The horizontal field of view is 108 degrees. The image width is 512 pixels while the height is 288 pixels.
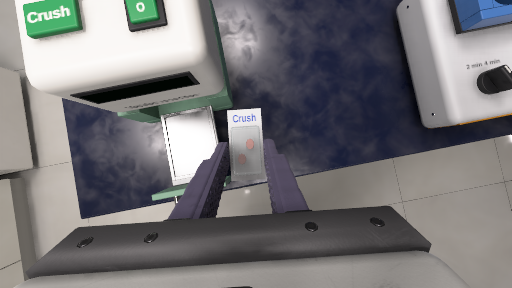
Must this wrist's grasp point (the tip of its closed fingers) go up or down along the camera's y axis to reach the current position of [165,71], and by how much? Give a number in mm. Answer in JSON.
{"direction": "up", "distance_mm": 69}

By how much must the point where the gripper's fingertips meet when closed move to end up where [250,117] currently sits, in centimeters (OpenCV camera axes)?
(0.4, -3.8, 0.6)

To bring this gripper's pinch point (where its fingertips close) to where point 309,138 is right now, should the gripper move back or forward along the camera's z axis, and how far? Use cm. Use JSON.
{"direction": "forward", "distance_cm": 12.5}

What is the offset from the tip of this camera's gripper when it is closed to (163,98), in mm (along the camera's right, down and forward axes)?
(-97, -60, 11)

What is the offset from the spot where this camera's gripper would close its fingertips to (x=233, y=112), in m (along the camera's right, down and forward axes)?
(-0.015, -0.043, 0.006)

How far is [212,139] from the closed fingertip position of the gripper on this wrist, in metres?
0.107

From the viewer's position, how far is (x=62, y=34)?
0.147m

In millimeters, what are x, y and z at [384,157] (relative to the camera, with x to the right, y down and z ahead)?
(226, 24, 331)

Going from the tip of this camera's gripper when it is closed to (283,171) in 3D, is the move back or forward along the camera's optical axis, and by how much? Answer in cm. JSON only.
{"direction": "back", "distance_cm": 7.7}

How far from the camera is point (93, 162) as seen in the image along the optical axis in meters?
0.334

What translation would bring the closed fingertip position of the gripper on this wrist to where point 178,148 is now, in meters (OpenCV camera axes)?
(-0.112, 0.000, 0.089)

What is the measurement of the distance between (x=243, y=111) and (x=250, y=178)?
0.250 ft

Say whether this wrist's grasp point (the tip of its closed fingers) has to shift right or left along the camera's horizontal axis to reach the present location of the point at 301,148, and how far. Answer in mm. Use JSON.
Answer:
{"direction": "right", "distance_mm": 91}

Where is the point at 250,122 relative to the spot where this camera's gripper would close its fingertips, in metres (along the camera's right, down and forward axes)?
(0.004, -0.032, 0.006)

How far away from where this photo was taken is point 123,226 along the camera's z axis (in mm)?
75

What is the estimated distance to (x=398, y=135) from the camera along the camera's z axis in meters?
0.332

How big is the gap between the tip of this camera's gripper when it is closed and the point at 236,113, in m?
0.044

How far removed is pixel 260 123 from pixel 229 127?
35 mm

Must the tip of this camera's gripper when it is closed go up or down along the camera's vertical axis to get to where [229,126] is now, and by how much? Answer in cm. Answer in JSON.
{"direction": "up", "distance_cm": 2.7}

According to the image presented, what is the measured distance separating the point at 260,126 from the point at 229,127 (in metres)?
0.035
